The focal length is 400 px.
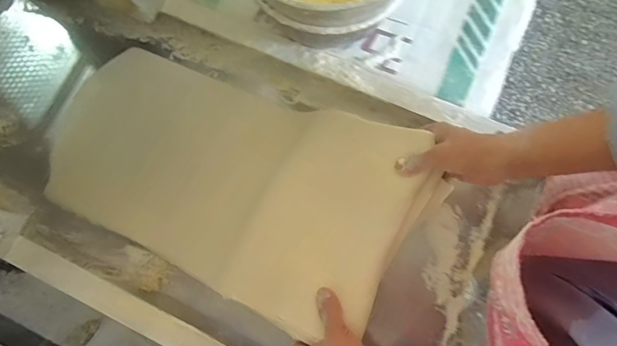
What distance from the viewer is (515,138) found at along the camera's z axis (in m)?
0.402

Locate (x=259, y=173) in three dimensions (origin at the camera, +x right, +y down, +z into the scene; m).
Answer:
(-0.060, 0.001, 0.490)

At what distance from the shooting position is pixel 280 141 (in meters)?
0.493

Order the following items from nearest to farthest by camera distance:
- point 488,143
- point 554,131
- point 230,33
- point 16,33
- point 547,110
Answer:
point 554,131 < point 488,143 < point 230,33 < point 16,33 < point 547,110

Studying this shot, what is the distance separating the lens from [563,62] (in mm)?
1212

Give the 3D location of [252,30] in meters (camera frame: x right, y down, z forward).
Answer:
(-0.084, -0.214, 0.594)

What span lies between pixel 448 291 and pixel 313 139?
275 mm

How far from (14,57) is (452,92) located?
0.721 metres

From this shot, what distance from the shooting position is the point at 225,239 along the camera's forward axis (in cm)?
46.9

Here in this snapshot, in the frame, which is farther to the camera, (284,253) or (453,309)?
(453,309)

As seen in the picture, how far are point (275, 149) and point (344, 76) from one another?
15.6 centimetres

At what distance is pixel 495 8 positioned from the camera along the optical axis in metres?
0.588

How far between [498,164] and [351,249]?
0.610 ft

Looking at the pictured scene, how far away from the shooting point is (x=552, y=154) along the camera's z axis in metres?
0.384

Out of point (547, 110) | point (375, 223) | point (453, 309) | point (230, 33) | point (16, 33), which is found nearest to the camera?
point (375, 223)

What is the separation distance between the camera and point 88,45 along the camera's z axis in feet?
2.212

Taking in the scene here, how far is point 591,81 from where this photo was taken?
3.904ft

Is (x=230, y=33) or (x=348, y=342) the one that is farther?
(x=230, y=33)

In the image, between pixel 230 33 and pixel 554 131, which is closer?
pixel 554 131

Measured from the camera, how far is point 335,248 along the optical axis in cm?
47.2

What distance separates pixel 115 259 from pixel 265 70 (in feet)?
1.191

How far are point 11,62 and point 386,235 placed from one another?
0.687 meters

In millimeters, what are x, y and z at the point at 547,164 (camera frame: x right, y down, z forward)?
(238, -9, 394)
